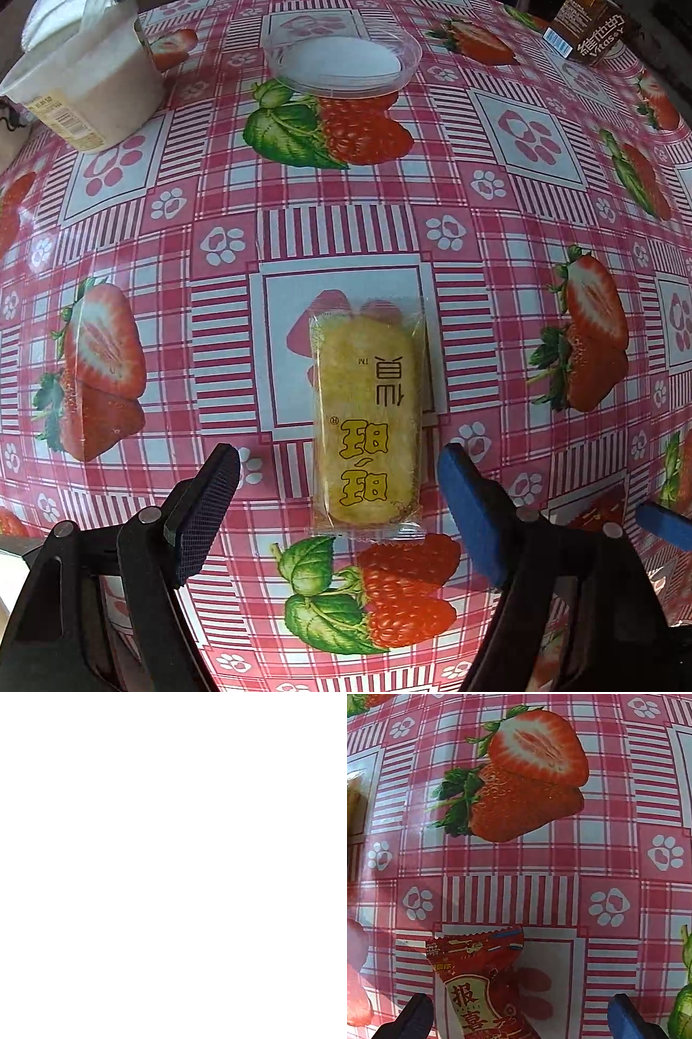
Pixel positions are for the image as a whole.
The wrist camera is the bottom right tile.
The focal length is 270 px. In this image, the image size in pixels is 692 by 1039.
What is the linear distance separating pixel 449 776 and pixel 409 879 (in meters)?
0.069

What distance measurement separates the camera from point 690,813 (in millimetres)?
129

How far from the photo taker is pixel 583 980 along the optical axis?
0.127m

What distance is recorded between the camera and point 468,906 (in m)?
0.145

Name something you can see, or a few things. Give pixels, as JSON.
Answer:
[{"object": "red wrapped candy", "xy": [488, 1001]}]

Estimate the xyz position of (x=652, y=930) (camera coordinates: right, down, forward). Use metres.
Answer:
(0.069, 0.031, 0.124)

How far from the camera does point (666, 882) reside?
4.96 inches

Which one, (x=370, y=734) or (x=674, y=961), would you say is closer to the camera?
(x=674, y=961)

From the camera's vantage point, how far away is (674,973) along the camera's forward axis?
11.7 centimetres

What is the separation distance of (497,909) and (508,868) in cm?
2.3

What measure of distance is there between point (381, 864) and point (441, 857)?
1.83 inches

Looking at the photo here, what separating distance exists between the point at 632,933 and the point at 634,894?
0.066 feet

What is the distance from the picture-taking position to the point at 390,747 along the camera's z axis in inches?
7.14

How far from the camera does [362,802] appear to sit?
6.96 inches

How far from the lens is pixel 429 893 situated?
0.151m

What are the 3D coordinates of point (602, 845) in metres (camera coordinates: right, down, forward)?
(0.043, -0.012, 0.136)

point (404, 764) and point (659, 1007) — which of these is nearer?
point (659, 1007)
